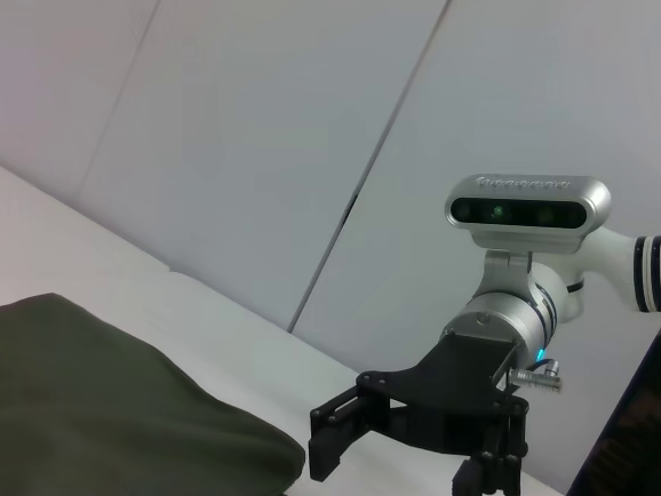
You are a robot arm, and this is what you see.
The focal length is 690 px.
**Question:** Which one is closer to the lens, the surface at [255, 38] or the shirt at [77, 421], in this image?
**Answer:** shirt at [77, 421]

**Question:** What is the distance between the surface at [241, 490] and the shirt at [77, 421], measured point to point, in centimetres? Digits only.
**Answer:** 11.9

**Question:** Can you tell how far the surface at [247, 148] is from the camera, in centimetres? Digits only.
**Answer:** 96.5

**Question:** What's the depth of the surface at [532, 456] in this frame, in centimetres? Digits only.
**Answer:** 85.8

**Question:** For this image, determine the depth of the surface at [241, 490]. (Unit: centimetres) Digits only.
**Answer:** 47.1

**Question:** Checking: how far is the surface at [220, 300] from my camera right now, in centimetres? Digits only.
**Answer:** 93.2

